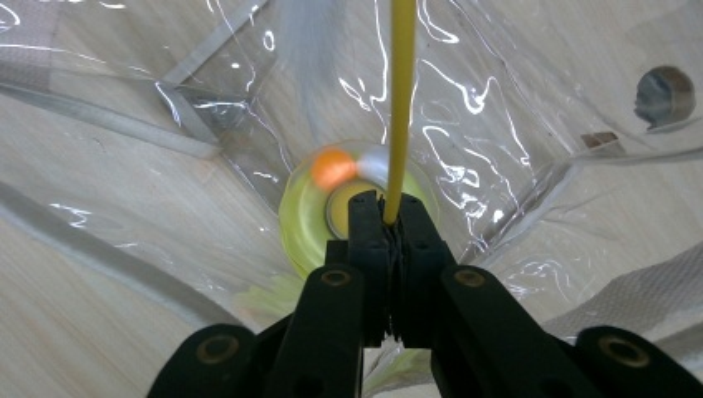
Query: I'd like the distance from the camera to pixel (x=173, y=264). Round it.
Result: 25 cm.
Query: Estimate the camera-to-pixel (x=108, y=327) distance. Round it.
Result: 25 cm.
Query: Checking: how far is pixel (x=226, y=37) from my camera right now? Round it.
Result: 24 cm.
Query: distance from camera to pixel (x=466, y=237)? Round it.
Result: 26 cm.
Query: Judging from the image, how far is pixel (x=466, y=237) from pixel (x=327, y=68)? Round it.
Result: 16 cm.
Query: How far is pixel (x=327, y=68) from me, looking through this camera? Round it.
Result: 25 cm.
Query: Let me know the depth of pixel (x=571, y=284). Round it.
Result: 28 cm.
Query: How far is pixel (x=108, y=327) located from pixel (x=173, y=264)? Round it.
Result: 6 cm.
